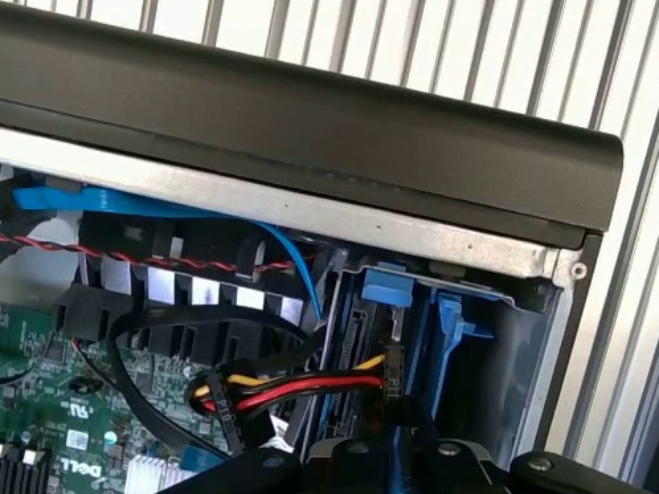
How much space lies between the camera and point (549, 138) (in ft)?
0.501

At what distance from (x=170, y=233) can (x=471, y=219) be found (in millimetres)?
130

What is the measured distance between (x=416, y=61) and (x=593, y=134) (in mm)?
188

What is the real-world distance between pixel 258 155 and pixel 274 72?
0.083ft

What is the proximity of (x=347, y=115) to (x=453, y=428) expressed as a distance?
0.142 meters

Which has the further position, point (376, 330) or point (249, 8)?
point (249, 8)

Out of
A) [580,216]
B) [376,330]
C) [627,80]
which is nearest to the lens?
[580,216]

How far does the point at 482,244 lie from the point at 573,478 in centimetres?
7.5

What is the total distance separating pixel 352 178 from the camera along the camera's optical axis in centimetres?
15.5

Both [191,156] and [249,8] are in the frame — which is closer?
[191,156]

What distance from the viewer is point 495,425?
0.200 meters

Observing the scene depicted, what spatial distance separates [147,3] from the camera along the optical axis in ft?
1.081

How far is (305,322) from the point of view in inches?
9.04

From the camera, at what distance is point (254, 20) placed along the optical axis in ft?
1.074

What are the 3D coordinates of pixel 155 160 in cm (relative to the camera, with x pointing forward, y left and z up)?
(16.1, 5.3, 2.6)

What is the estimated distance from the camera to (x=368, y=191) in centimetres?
15.5

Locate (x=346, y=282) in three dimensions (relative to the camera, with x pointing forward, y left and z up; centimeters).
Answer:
(17.6, -0.6, -1.2)

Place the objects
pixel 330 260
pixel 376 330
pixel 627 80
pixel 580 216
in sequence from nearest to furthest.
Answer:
pixel 580 216, pixel 376 330, pixel 330 260, pixel 627 80

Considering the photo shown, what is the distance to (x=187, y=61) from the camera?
0.157 m

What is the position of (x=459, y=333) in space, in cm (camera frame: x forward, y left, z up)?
(17.9, -4.6, -3.0)

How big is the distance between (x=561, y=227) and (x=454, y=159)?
0.038 m

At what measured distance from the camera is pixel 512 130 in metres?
0.153

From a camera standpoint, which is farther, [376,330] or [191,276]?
[191,276]
